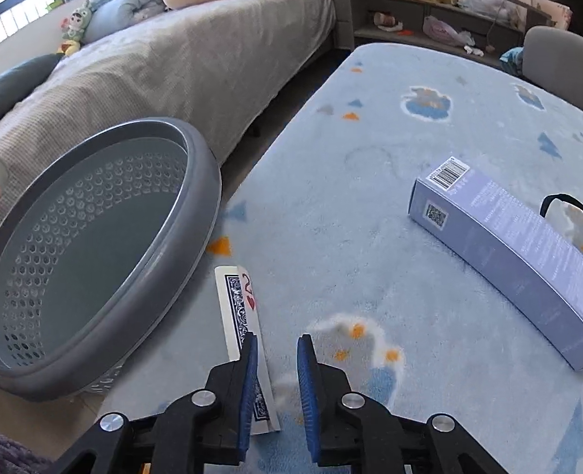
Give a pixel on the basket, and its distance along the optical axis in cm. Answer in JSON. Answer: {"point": [198, 215], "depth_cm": 15.9}
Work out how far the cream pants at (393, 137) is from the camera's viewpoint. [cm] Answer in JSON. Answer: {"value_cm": null}
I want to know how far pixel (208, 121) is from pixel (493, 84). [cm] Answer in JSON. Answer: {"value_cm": 63.7}
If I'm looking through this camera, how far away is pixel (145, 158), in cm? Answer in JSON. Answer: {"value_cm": 27.6}
